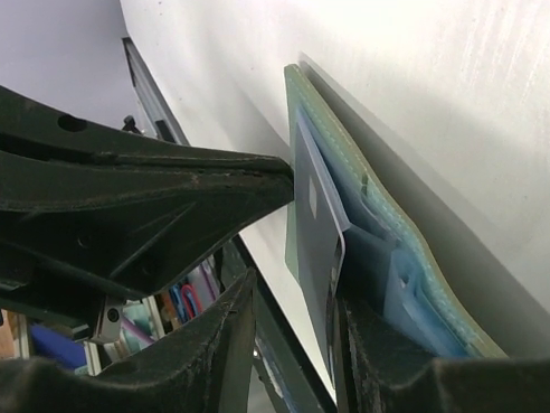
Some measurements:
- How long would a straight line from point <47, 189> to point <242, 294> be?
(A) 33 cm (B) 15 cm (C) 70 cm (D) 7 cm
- D
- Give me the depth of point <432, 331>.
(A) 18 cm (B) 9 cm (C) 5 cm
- B
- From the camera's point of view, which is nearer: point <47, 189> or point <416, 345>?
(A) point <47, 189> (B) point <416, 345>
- B
